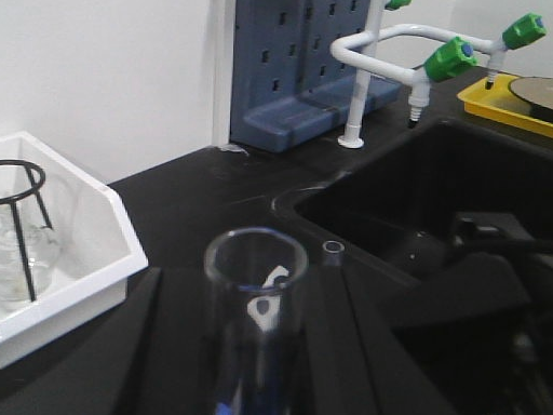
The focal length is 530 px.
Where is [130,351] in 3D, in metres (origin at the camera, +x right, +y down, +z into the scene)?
(-0.023, 0.022, 0.083)

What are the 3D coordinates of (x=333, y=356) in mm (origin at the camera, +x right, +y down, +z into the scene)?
(9, 24, 88)

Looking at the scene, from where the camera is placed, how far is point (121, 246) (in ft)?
1.69

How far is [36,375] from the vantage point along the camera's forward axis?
0.46 metres

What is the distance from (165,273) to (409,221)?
1.03 meters

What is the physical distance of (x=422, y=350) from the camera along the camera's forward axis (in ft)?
0.73

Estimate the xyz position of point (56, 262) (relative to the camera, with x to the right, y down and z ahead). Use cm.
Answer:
(-22.6, 5.6, 54.5)

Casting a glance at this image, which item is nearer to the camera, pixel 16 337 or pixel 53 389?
pixel 53 389

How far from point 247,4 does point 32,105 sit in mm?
340

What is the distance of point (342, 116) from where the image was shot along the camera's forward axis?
0.96m

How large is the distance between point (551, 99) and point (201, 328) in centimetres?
119.5

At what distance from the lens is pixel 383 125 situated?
1031 mm

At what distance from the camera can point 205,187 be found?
0.77 metres

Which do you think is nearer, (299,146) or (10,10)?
(10,10)

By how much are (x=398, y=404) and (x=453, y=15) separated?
4.932ft

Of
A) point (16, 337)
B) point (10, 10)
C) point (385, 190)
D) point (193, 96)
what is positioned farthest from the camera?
point (385, 190)

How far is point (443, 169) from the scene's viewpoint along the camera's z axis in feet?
3.51

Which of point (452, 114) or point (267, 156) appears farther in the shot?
point (452, 114)

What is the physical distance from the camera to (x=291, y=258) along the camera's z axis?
0.10 meters

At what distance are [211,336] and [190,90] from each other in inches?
28.97

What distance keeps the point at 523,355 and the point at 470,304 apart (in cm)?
3.1

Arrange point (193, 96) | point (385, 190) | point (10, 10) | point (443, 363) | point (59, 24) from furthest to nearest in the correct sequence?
1. point (385, 190)
2. point (193, 96)
3. point (59, 24)
4. point (10, 10)
5. point (443, 363)

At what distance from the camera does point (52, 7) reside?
0.57 meters
